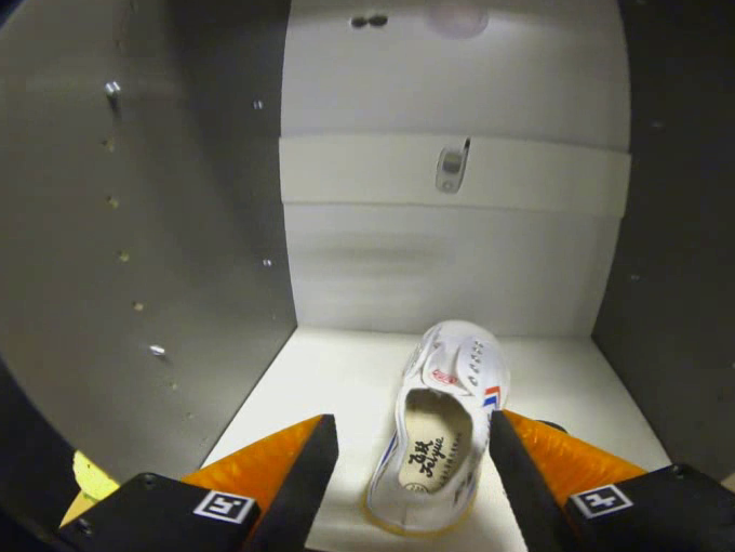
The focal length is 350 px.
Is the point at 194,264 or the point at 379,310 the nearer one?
the point at 194,264

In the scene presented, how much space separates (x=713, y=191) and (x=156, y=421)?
0.41 meters

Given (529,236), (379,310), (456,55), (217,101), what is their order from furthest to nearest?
(379,310) > (529,236) > (456,55) > (217,101)

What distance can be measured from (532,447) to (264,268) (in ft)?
0.92

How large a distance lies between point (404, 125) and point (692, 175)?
25.2cm

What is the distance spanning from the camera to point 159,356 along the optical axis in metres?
0.19

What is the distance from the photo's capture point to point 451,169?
0.30m

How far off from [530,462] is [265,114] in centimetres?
33.9

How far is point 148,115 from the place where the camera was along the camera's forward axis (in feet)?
0.50

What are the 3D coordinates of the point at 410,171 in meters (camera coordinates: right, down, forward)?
(0.037, -0.109, 0.310)

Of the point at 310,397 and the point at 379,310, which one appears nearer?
the point at 310,397

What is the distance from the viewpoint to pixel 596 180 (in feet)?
0.90

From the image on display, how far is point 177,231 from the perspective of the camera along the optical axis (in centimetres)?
20.2

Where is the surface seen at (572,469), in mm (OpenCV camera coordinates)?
(62, 72, 82)

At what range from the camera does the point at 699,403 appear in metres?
0.15

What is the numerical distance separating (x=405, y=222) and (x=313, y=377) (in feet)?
0.62

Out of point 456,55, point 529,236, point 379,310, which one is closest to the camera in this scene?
point 456,55

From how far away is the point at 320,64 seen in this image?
28.0cm

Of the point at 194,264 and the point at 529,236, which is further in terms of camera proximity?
the point at 529,236

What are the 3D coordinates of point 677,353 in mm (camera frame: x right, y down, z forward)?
(236, 72, 191)

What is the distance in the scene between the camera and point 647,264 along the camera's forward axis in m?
0.24

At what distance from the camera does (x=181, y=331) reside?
208mm

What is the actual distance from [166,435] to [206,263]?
0.456ft
